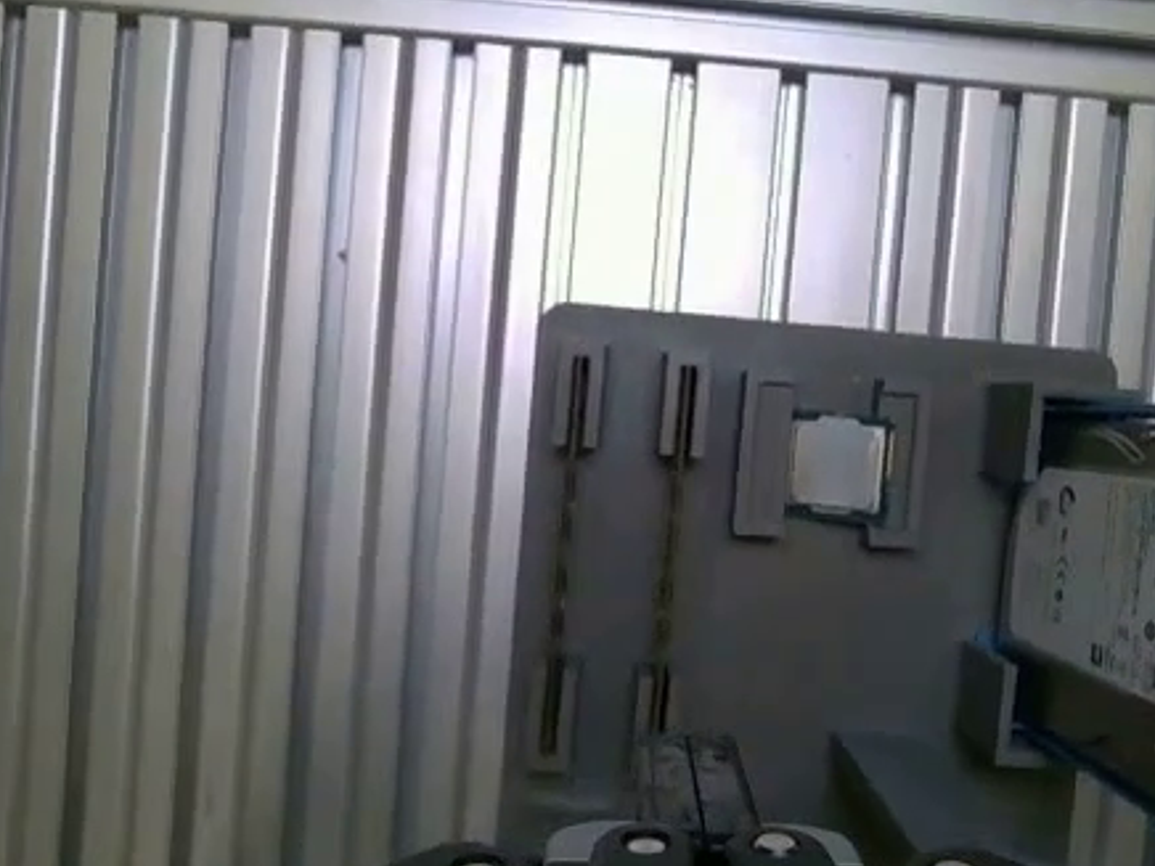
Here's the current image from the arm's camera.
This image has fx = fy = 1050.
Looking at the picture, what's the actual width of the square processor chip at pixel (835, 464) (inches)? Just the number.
1.2
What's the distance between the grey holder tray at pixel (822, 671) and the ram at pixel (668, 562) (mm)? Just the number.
68
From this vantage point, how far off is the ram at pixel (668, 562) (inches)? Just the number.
14.4
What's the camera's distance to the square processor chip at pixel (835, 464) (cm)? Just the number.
36.1
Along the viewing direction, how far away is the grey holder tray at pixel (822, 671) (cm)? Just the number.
37.2
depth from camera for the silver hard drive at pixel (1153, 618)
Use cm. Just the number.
27.6
